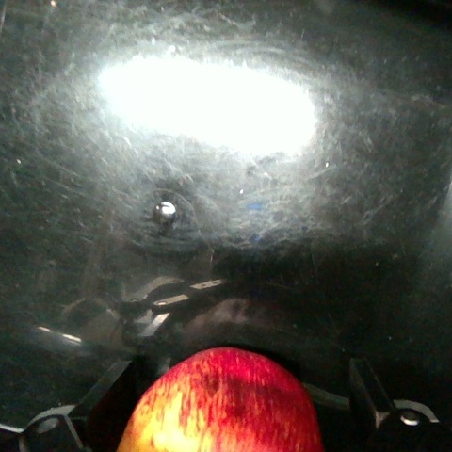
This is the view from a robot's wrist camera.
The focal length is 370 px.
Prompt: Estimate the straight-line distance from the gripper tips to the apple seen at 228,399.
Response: ~5.9 centimeters

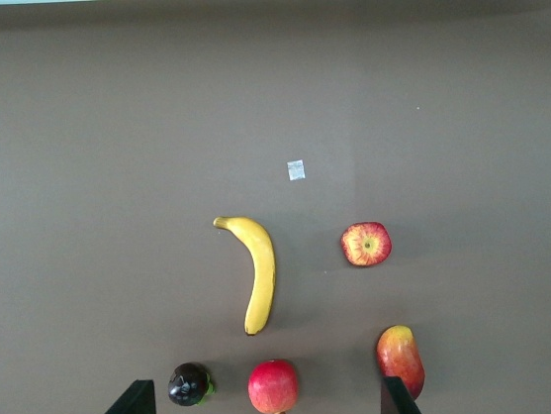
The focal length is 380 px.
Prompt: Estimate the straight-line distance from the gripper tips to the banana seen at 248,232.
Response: ~43.2 centimeters

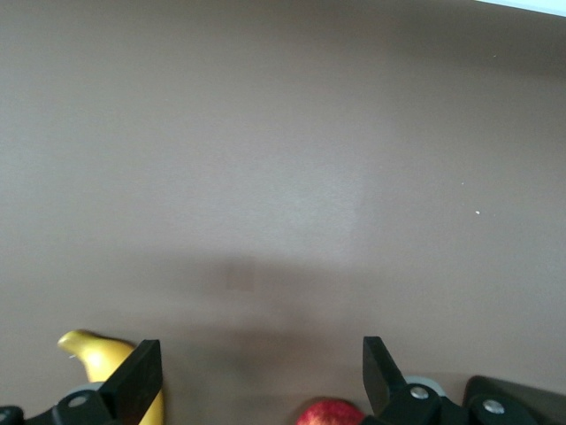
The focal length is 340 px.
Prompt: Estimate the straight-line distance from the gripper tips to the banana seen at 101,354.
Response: ~17.8 centimeters

